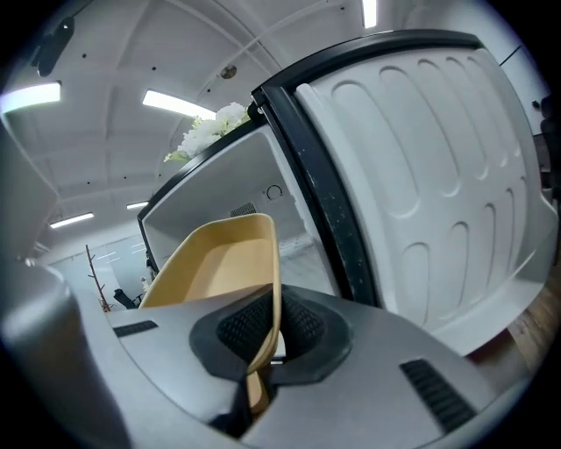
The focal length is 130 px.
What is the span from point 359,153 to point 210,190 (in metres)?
0.299

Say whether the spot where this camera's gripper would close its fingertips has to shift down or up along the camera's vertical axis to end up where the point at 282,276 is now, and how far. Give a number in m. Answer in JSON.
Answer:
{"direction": "down", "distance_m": 0.136}

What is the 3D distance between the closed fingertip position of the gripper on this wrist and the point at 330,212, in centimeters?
8.1

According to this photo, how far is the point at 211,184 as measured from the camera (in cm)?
26.4

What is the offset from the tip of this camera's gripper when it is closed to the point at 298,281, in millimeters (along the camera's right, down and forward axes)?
(73, 150, 301)

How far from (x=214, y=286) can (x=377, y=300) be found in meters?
0.191

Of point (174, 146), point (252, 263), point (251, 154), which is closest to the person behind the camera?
point (252, 263)

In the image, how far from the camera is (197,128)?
21.2 centimetres

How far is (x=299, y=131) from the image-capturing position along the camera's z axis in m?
0.111

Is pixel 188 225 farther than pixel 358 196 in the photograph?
Yes

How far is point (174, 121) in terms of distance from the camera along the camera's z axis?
1.932 m

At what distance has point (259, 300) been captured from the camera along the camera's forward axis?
8.4 cm

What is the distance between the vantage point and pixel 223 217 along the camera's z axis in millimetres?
439

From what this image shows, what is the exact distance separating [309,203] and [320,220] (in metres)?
0.021

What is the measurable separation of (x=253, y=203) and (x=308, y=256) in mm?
236

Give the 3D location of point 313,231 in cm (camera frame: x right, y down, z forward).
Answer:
(4.8, 1.6, 17.7)

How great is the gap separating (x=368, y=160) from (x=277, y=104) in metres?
0.106

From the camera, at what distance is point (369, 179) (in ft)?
0.336

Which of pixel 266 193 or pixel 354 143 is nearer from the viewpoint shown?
pixel 354 143

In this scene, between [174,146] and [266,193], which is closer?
[266,193]

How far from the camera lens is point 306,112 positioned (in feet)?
0.350

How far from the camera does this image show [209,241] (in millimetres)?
168

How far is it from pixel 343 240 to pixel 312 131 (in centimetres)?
10.6

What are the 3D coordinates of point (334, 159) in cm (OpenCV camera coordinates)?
(5.1, -5.5, 10.8)

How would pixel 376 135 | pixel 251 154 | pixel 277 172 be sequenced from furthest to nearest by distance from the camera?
pixel 277 172
pixel 251 154
pixel 376 135

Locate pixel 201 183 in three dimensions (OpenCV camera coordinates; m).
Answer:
(-0.157, -0.074, 0.242)

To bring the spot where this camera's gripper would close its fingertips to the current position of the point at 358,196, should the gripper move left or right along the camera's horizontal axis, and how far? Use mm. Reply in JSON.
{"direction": "right", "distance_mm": 79}
